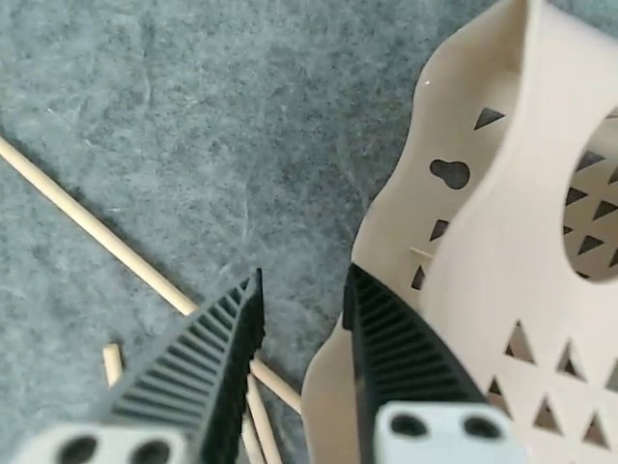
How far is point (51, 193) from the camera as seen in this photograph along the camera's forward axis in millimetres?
156

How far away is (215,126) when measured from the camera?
0.154m

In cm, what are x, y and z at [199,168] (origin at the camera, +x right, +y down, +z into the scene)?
(-3.6, -2.2, 15.7)

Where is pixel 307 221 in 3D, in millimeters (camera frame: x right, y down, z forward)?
(2, -3, 161)

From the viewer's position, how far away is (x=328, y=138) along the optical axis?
155mm

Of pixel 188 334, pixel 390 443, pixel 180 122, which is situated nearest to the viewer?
pixel 390 443

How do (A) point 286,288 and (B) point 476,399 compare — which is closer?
(B) point 476,399

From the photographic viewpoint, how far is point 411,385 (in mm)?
85

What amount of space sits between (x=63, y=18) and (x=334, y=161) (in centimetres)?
10.4

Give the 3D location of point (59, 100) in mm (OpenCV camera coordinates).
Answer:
(-84, -45, 153)

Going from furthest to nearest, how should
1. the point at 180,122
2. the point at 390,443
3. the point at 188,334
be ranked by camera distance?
the point at 180,122
the point at 188,334
the point at 390,443

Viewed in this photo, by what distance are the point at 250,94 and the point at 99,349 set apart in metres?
0.113

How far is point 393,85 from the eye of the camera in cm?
15.1

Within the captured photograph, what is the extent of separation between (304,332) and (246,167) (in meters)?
0.066

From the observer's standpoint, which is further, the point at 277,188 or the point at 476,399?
the point at 277,188

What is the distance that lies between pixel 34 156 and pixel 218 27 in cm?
7.9

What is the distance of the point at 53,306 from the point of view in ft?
0.553

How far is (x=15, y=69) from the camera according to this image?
0.494 feet

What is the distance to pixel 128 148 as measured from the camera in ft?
0.512

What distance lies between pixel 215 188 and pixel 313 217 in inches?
1.45

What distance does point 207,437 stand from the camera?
0.250 feet

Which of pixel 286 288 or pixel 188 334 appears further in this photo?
pixel 286 288

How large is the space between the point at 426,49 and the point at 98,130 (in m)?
0.117
